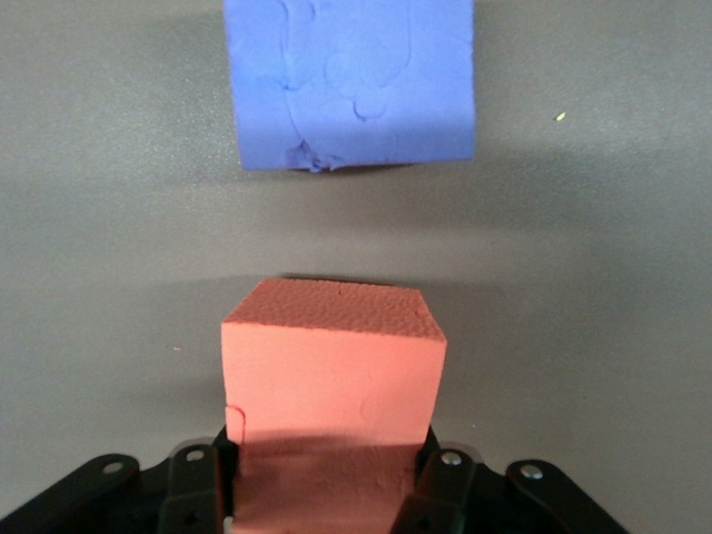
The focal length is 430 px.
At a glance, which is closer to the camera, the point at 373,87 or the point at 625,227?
the point at 373,87

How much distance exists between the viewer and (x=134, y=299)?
0.182 metres

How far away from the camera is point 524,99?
0.538 ft

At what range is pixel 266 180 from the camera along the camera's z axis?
170 millimetres

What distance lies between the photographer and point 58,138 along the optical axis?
0.165 metres

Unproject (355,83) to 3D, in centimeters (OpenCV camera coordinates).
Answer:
(-0.1, -4.7, 10.8)

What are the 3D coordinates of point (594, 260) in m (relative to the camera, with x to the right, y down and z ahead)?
(0.099, -0.005, 0.180)

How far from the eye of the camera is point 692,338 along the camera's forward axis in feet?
0.618

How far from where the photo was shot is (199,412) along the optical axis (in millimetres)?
195

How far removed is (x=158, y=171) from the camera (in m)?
0.169

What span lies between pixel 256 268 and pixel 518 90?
12.5 cm

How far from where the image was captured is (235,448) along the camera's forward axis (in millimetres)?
125

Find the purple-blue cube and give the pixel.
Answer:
(350, 78)

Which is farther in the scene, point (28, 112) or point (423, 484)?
point (28, 112)

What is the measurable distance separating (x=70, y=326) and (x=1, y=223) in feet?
0.161

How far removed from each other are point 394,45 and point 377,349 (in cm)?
7.7

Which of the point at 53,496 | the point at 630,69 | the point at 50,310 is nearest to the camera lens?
the point at 53,496

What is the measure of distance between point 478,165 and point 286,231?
8.1cm

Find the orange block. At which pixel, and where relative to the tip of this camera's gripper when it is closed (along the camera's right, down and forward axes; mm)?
[334,367], offset (4, -37, -50)
